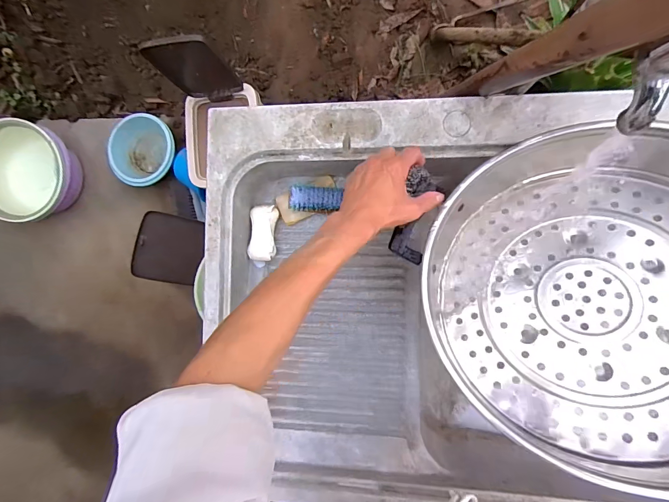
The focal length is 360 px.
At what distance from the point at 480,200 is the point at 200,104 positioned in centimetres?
87.3

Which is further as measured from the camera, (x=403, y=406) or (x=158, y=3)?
(x=158, y=3)

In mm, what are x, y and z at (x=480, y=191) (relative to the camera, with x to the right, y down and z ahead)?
(224, -91, 553)

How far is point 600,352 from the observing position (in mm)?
409

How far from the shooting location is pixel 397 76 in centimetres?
137.6

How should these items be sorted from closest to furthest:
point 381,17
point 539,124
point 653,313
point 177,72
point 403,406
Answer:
point 653,313
point 539,124
point 403,406
point 177,72
point 381,17

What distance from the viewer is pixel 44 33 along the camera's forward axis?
1.554m

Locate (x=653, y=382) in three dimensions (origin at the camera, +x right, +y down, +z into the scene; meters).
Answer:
(0.340, 0.139, 0.383)

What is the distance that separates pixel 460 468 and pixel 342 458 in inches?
6.99

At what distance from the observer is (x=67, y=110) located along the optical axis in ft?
4.859

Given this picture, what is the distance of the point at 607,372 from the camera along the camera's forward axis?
0.399 meters

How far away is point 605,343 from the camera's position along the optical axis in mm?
410

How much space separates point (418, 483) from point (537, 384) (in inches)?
8.79

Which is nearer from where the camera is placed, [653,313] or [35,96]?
[653,313]

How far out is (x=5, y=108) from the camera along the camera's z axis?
156.6 centimetres

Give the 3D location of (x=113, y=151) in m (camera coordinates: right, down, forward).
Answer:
(-0.817, -0.368, 1.331)

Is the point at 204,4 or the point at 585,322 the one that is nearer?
the point at 585,322

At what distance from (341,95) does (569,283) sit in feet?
3.882

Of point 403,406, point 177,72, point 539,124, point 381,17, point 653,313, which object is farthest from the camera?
point 381,17

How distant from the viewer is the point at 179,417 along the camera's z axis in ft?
0.762

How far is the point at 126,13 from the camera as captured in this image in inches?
62.26

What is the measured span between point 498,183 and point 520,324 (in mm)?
219

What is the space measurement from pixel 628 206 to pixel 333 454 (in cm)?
51.9
